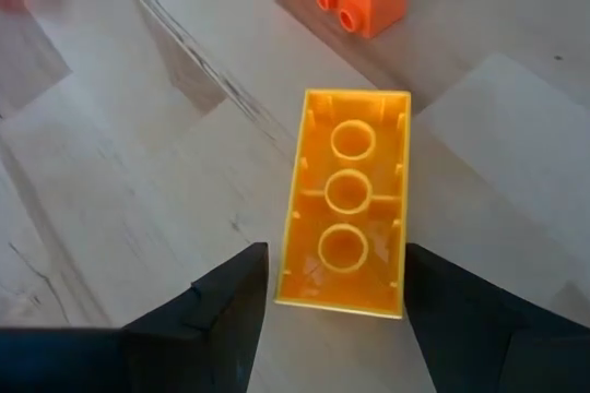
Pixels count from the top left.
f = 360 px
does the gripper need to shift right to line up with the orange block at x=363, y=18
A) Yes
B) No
A)
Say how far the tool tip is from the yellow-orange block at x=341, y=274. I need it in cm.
1.8 cm
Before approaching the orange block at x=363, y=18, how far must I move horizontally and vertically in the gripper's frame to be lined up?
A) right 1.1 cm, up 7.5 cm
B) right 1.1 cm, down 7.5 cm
A)
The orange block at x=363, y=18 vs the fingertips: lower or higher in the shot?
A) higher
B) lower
A)
